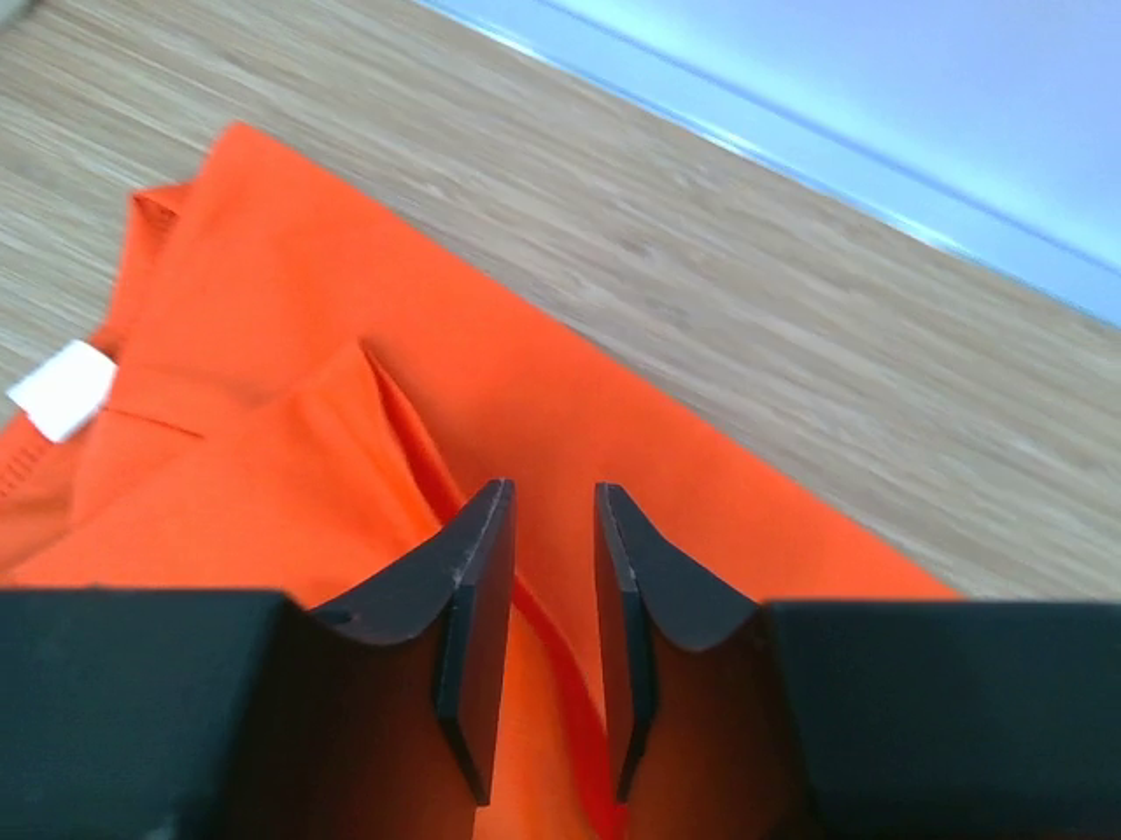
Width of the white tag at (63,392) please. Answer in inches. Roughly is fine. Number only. 1
